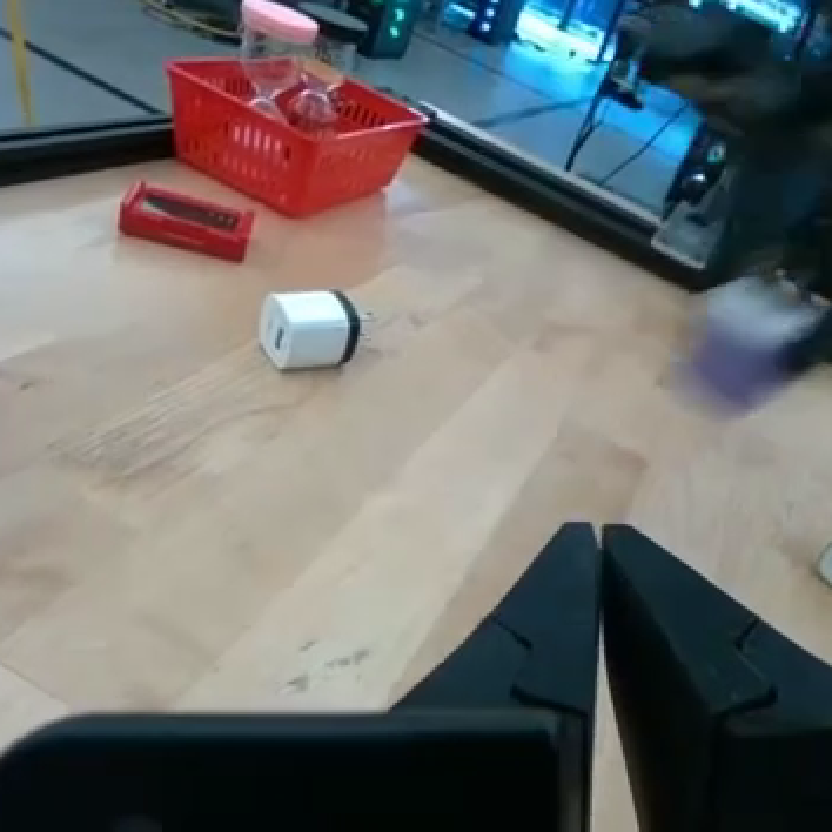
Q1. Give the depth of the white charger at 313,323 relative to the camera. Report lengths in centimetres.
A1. 32.8 centimetres

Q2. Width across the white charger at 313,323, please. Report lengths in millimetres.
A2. 45 millimetres

